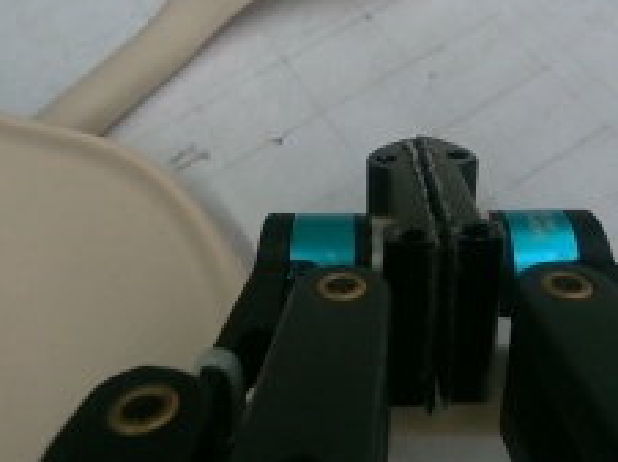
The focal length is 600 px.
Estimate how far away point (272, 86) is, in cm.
14.3
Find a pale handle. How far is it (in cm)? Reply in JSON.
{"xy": [91, 107], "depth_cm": 13.7}
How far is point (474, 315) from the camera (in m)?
0.075
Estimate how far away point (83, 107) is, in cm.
13.7
